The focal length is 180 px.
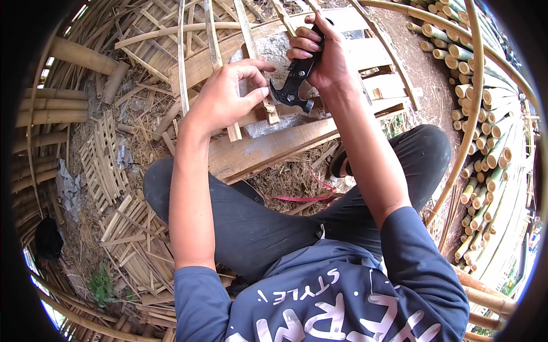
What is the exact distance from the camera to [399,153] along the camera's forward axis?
0.325 meters

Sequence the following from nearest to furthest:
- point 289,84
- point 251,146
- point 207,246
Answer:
1. point 289,84
2. point 207,246
3. point 251,146

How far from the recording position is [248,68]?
20.7 centimetres

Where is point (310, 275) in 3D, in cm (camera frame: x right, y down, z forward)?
(6.0, 18.9, 29.4)

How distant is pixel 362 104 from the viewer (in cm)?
22.6

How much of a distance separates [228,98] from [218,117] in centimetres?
2.8

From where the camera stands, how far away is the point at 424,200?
0.955 feet

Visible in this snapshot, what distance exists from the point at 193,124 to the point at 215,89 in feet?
0.170

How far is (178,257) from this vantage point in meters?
0.238

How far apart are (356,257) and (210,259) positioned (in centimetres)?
28.6

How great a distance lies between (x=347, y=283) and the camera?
21.5 centimetres

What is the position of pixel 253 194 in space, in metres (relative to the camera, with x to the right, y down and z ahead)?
(-0.096, 0.066, 0.651)

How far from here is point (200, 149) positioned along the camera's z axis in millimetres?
215

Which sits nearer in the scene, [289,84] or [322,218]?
[289,84]

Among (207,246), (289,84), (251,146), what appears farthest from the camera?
(251,146)

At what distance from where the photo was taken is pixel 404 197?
253 millimetres

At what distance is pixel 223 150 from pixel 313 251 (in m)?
0.296

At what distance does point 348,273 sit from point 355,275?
14mm

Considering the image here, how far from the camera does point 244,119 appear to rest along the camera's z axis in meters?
0.278

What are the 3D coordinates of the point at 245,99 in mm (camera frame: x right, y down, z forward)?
(-43, -100, 211)

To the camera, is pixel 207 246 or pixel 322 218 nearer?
pixel 207 246

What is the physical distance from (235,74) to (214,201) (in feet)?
0.785
